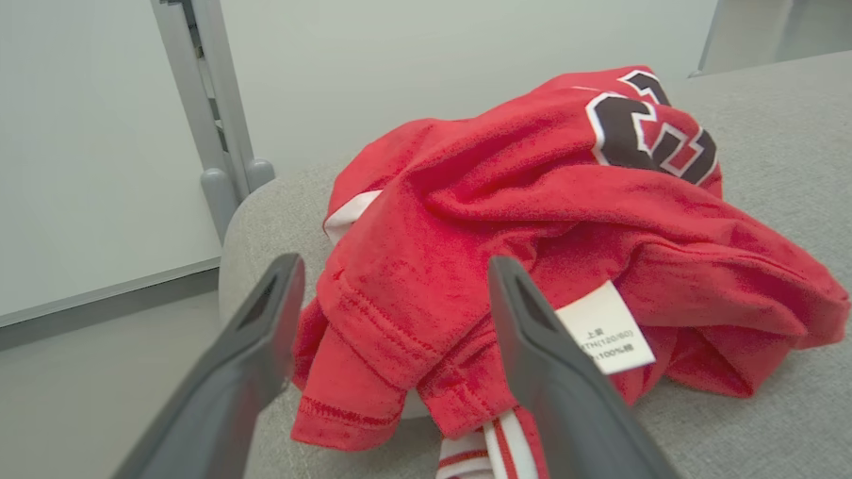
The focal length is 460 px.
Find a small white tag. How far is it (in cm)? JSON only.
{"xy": [595, 318], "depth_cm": 16.0}
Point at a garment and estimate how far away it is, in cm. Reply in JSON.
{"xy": [570, 183], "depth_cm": 16.7}
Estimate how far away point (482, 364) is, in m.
0.169
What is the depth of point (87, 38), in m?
0.566
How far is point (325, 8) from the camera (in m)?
0.649
